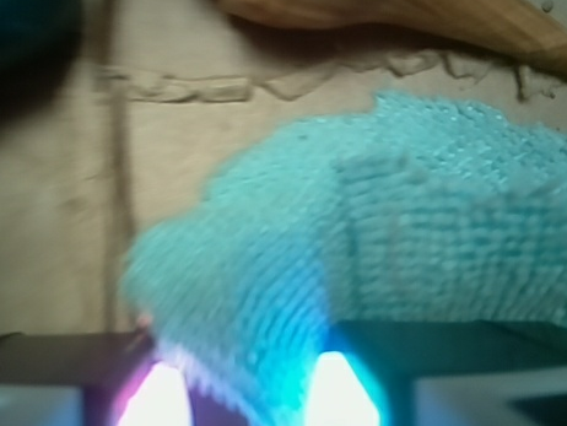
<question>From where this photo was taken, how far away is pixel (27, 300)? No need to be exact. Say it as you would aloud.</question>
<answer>six centimetres</answer>
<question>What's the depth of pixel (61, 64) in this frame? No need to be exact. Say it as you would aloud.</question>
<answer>seven centimetres</answer>
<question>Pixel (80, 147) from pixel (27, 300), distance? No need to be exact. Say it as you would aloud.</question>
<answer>three centimetres</answer>
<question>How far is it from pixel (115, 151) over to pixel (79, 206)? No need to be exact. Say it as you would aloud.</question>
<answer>one centimetre</answer>
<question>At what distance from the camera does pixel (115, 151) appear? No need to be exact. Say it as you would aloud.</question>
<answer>seven centimetres</answer>
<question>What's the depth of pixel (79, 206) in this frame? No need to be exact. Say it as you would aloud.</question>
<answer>seven centimetres</answer>
